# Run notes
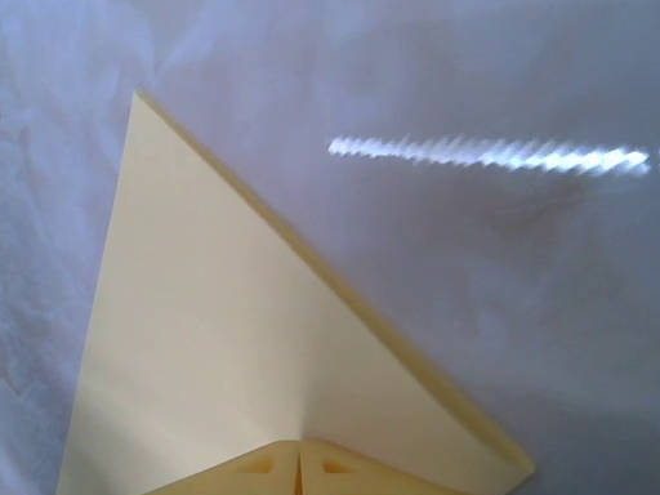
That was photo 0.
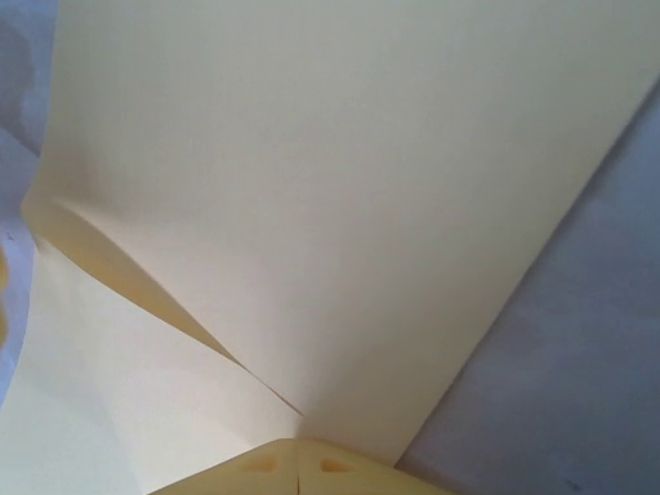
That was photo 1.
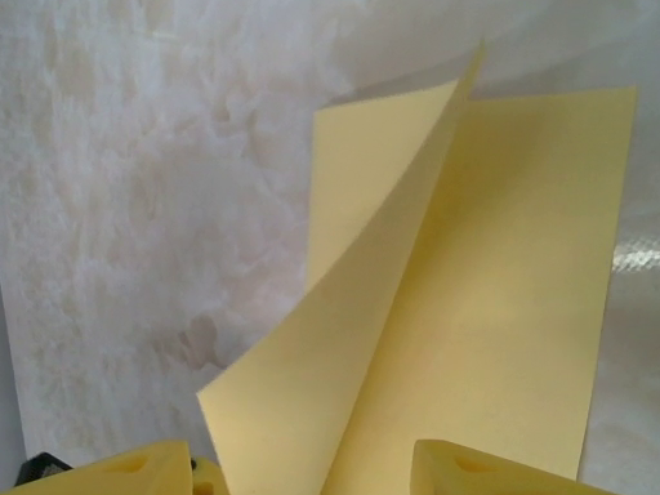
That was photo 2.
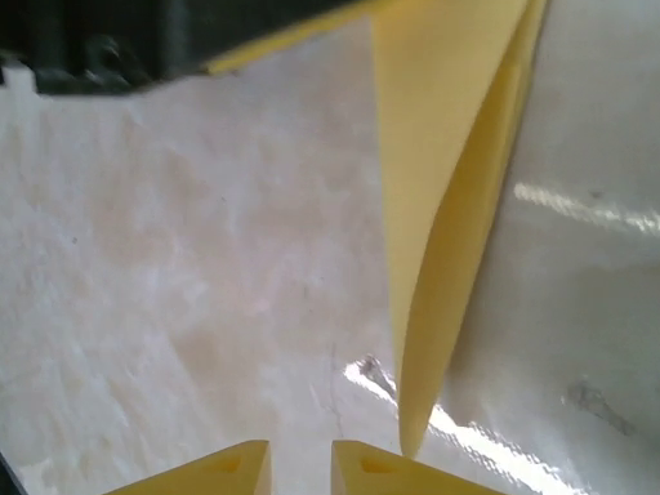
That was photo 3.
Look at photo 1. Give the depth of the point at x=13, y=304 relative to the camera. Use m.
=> The point at x=13, y=304 sits about 0.127 meters away.
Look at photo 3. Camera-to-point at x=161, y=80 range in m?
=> Maybe 0.081 meters.
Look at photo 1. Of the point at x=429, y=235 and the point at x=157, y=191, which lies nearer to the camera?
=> Pretty sure it's the point at x=429, y=235.
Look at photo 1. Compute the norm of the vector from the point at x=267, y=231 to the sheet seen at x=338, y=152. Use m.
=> 0.018 meters
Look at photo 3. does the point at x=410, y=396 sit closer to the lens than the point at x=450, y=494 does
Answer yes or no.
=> no
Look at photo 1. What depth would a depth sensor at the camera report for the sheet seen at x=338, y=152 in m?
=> About 0.072 meters.
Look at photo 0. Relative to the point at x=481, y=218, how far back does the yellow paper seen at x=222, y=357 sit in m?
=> Roughly 0.038 meters.
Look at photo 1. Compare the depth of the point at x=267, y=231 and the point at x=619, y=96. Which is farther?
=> I think the point at x=267, y=231.
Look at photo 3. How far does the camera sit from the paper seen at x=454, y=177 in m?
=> Approximately 0.120 meters.
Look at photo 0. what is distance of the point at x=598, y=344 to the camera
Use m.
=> 0.058 meters or so.
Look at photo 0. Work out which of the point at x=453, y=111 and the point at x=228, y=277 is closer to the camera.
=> The point at x=453, y=111 is nearer the lens.
